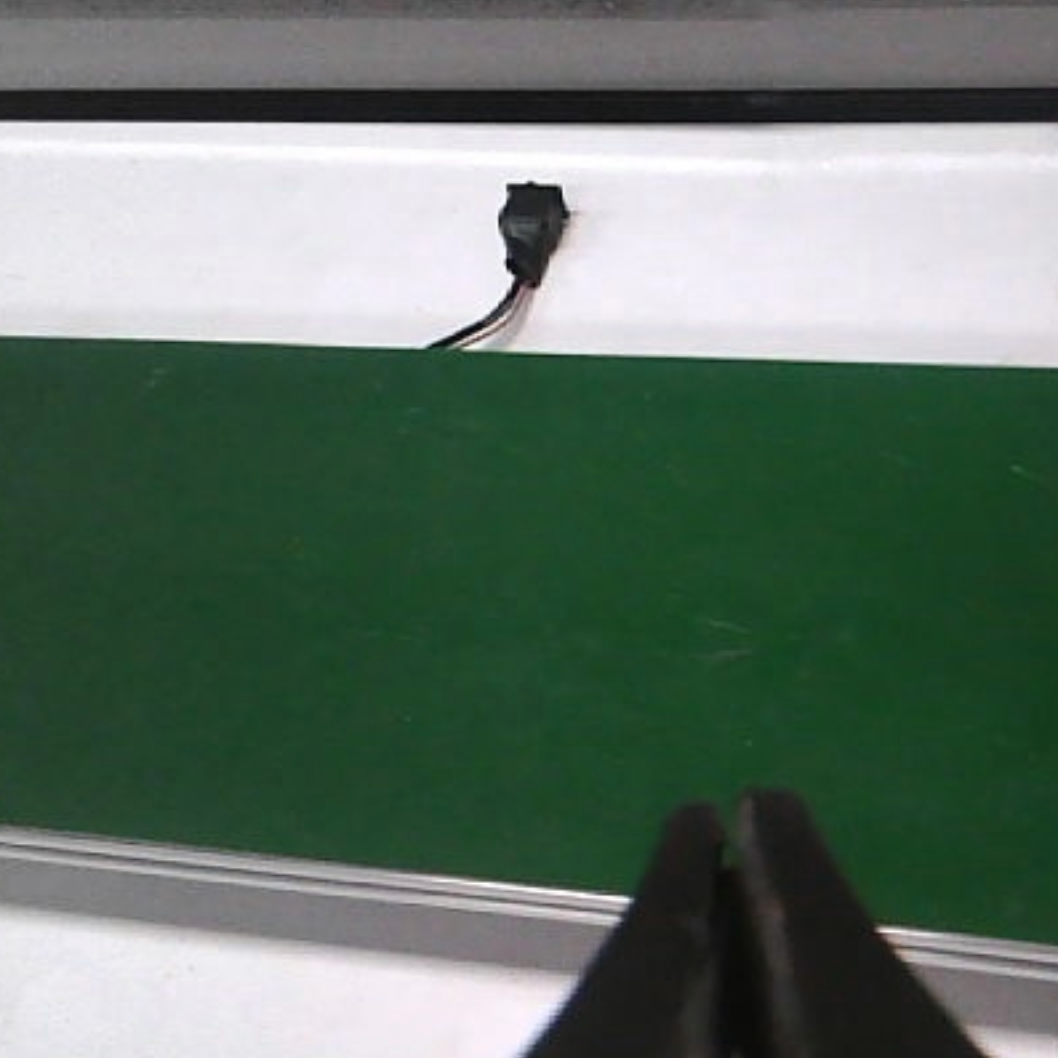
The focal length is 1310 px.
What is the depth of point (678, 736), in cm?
29.7
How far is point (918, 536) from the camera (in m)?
0.316
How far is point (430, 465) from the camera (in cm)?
35.0
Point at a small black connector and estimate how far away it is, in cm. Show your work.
Pixel: (531, 217)
Edges: (499, 223), (561, 241)
Size in pixels = sqrt((561 - 499)**2 + (241 - 223)**2) = 65 px
Real size ~ 2.3 cm
Depth = focal length * real size / size in pixels = 1310 * 2.3 / 65 = 46.4 cm
